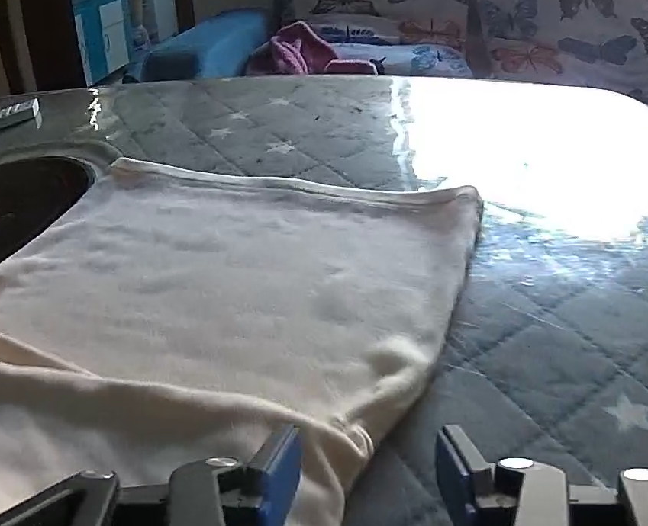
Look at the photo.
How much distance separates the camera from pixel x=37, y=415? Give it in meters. 0.216
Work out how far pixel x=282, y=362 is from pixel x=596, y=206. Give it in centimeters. 24.5
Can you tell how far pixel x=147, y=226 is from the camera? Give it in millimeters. 354
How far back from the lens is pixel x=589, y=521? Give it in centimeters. 7.9
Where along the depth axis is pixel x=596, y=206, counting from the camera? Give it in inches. 13.9
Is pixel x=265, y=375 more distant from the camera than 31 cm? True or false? false
